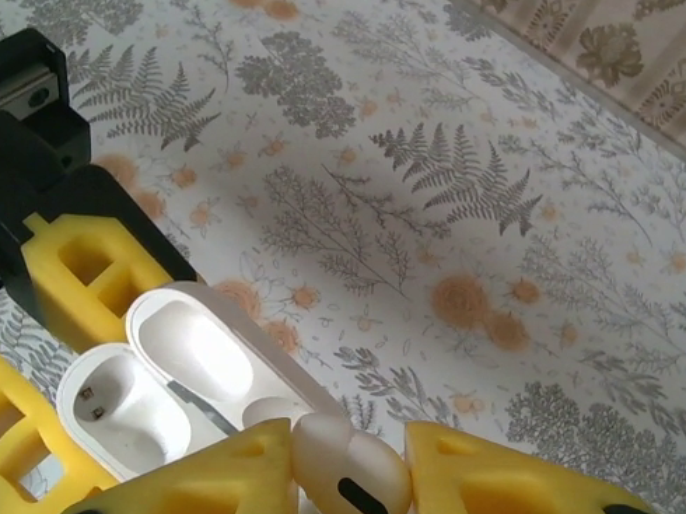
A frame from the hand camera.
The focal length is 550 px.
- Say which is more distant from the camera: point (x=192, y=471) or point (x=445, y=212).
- point (x=445, y=212)
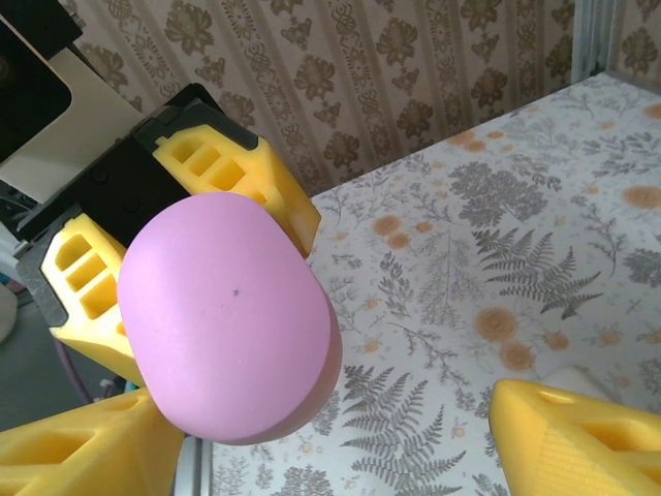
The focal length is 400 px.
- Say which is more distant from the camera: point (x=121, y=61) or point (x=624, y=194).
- point (x=121, y=61)
